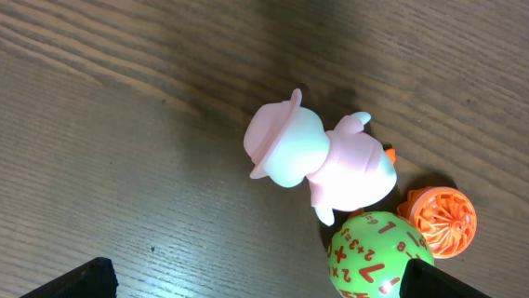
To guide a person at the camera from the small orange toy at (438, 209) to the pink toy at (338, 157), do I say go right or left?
left
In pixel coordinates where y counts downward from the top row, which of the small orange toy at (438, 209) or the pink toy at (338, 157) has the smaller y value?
the pink toy
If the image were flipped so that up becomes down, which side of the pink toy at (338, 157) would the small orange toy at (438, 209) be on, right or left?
right
